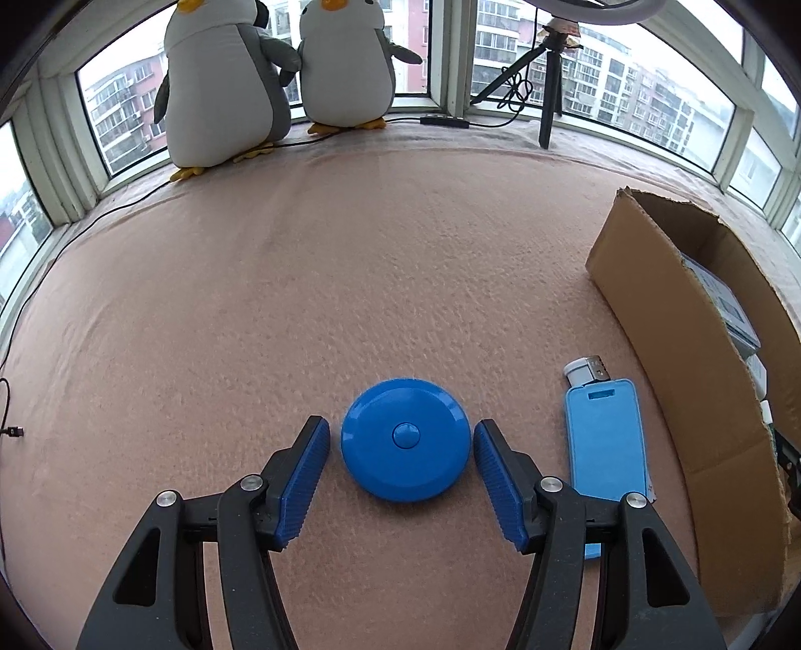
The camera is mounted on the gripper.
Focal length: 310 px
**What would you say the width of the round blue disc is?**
2 inches

